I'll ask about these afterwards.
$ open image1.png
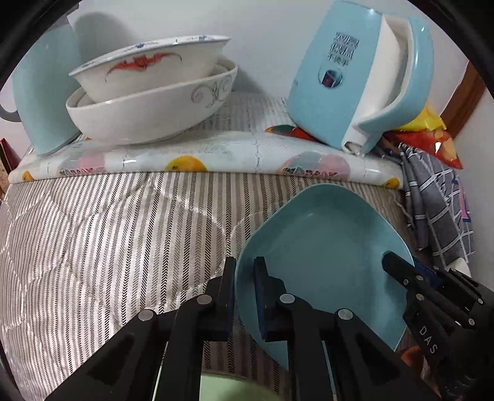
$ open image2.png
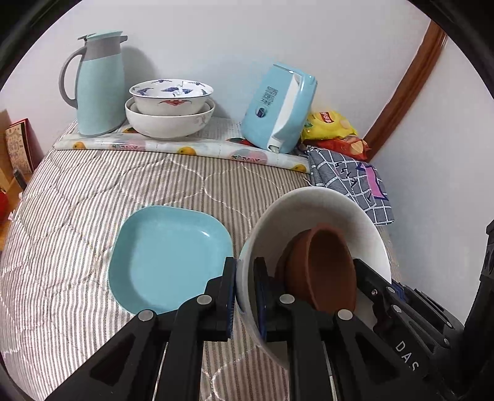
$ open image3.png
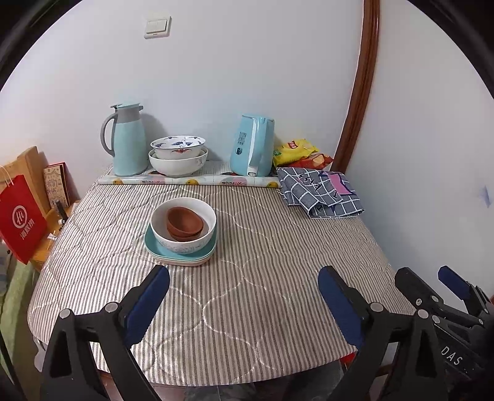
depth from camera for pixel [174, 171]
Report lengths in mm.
Estimated at 517 millimeters.
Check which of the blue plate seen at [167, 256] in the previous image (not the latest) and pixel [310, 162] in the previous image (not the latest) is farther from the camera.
Pixel [310, 162] in the previous image (not the latest), I'd say.
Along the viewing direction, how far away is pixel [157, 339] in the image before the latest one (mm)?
60 millimeters.
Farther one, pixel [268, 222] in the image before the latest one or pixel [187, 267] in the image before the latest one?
Pixel [187, 267] in the image before the latest one is farther.
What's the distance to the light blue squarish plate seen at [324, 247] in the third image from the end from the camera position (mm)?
The depth is 146 millimeters.
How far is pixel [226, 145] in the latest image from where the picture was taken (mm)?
Approximately 688 millimeters.
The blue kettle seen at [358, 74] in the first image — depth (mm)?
Roughly 126 millimeters from the viewpoint.
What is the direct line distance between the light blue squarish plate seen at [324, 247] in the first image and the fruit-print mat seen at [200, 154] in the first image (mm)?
The distance is about 130 millimeters.
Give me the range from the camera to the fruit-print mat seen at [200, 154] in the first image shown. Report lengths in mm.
154 millimeters from the camera.
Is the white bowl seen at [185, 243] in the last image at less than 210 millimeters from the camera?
no
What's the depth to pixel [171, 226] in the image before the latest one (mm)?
Its depth is about 241 millimeters.
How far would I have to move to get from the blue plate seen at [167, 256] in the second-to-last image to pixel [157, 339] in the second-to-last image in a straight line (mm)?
About 175 millimeters.
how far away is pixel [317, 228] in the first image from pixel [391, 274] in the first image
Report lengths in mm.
They're about 82 millimeters apart.
